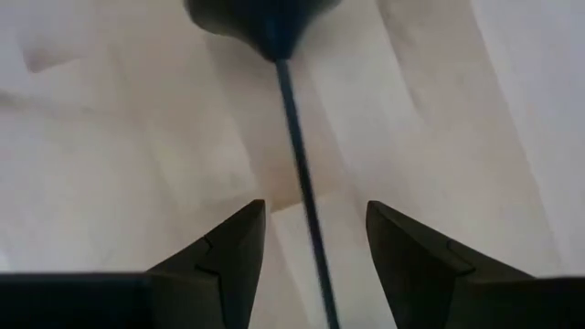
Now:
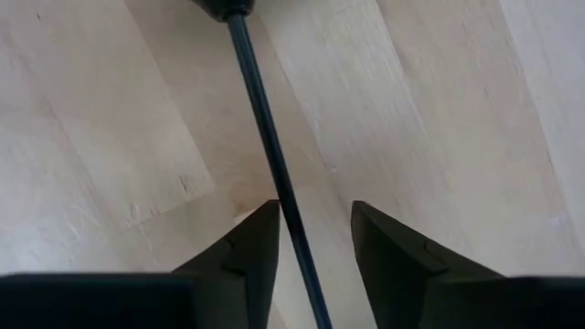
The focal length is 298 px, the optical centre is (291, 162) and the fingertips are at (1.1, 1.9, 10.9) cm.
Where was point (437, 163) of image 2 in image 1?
[439, 178]
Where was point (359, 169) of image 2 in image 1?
[376, 179]
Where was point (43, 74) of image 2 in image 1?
[137, 95]
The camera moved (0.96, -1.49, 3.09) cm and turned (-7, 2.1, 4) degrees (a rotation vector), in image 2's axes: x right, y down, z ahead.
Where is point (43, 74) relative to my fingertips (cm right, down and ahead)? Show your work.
Match in image 1: (137, 95)
Lens distortion: small
Without the rotation = (137, 95) rotated by (7, -2.1, -4) degrees = (111, 66)
Disparity in x = 111 - 43 = 68 px
Pixels from centre = 111 - 291 = -180 px
Depth = (focal length * move right - pixels from centre * move ahead) / disparity = (298 * 0.96 - (-180) * 3.09) / 68 = (286.08 - (-556.2)) / 68 = 842.28 / 68 = 12.4 cm
Right of the camera ~ -10.5 cm
Down from the camera ~ -3.7 cm
Offset = (right, down, depth) - fingertips = (-10.5, -3.7, 12.4) - (1.1, 1.9, 10.9) = (-11.6, -5.6, 1.5) cm
Would closing now pinch that exact spot? no
